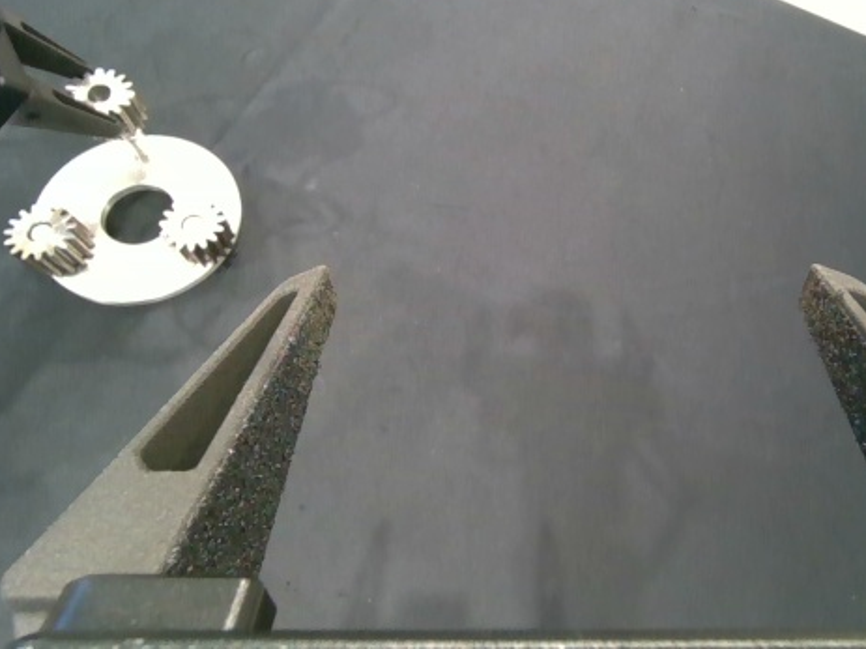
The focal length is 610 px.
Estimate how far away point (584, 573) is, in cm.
39.1
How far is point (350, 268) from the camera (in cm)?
45.4
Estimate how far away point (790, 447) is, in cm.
44.3
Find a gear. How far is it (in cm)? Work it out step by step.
Position in the image: (47, 238)
Edge pixels: (34, 266), (67, 211)
Apparent span = sqrt((67 - 34)**2 + (266 - 211)**2) = 64 px
Real span ~ 4.2 cm
Depth = focal length * real span / apparent span = 610 * 4.2 / 64 = 40.0 cm
